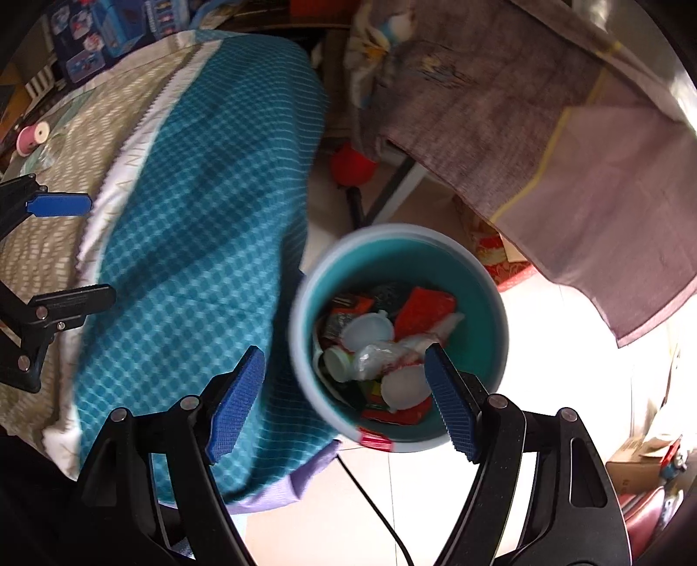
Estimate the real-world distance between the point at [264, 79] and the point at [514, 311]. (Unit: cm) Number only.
90.5
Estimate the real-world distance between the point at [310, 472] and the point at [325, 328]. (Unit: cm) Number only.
18.9
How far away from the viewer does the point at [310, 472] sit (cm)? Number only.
22.0
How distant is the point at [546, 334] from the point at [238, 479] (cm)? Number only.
99.9
